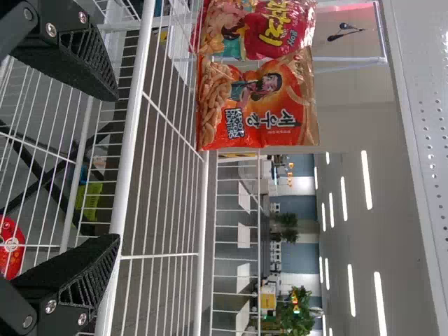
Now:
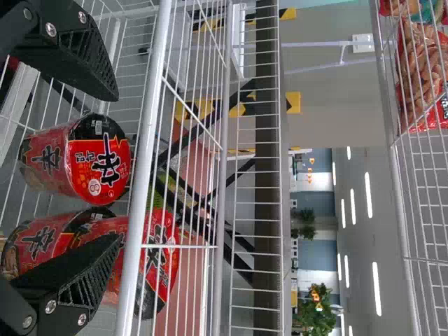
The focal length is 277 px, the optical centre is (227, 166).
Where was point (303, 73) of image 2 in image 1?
hidden
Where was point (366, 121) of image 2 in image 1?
[344, 128]
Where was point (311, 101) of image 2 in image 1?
hidden
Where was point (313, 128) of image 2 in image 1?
hidden
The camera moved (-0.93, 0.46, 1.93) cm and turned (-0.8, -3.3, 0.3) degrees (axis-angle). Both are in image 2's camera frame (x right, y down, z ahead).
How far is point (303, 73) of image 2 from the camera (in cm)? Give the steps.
In image 1: hidden, so can't triangulate
Estimated depth ≈ 158.7 cm
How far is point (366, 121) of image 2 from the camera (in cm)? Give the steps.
In image 1: (344, 128)
Lens distortion: small
With the camera's turn undone = (344, 128) rotated by (0.8, 3.3, -0.3) degrees = (363, 122)
Parallax in x = 363 - 366 = -3 px, too small to triangulate
Estimated depth ≈ 168.0 cm
